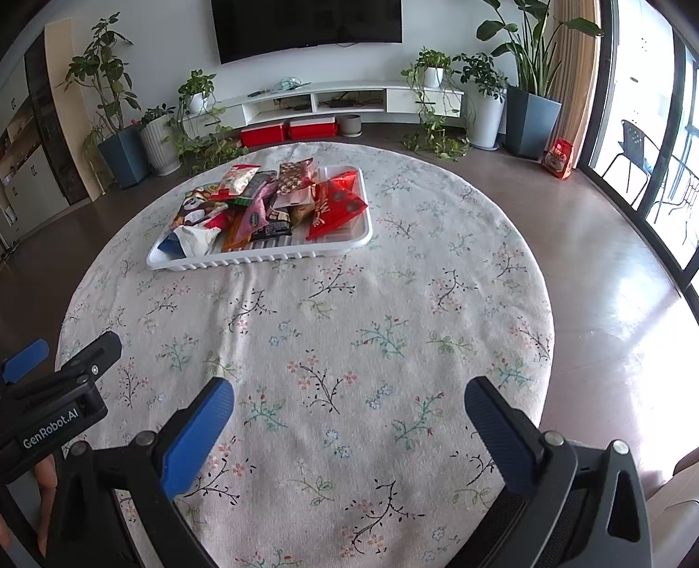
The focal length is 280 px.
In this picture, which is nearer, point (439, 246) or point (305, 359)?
point (305, 359)

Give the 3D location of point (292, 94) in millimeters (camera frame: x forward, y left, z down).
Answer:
(1560, 376, -1286)

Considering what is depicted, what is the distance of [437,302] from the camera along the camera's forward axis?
0.256 meters

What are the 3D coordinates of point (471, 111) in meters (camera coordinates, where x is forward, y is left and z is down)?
(1.599, -0.864, -1.251)

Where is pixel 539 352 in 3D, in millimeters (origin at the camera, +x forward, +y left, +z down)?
(207, -173, 60)

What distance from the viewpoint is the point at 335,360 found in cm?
22.1

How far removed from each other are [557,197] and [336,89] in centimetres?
158.8

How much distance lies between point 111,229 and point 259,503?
2165mm

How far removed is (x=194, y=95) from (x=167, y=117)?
0.290 m

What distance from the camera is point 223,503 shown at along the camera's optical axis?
0.447 ft

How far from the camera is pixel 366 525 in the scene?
0.129 metres

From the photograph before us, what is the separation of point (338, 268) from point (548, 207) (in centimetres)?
157.2

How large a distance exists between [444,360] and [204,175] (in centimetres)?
56.7

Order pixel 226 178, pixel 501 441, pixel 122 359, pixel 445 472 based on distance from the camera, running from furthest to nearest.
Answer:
pixel 226 178 > pixel 122 359 > pixel 445 472 > pixel 501 441

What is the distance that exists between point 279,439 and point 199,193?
0.305 m

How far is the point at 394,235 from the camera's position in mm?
327

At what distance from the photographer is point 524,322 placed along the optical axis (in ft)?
0.759

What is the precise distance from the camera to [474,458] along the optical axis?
0.151 meters

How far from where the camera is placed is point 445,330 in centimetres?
23.4

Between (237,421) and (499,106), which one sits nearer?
(237,421)

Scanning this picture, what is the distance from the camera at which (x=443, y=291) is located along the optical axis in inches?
10.41

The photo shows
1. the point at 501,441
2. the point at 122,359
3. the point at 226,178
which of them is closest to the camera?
the point at 501,441

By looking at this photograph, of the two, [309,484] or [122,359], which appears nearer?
[309,484]
